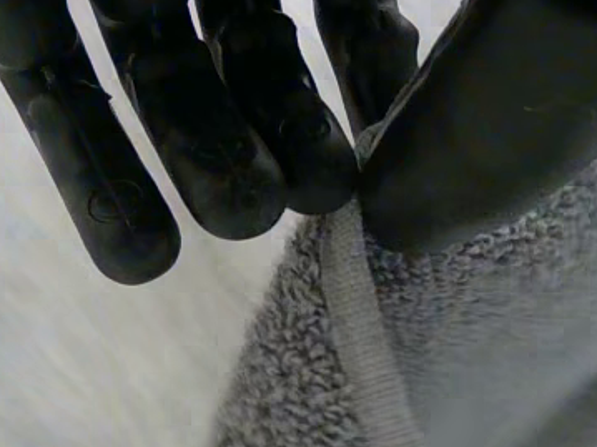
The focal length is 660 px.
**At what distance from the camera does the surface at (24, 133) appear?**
23 in.

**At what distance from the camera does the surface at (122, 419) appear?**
21 in.

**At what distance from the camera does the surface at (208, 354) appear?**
23 in.

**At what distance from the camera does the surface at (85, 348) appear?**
21 in.

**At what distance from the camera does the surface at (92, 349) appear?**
21 in.

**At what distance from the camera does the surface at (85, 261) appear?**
22 in.

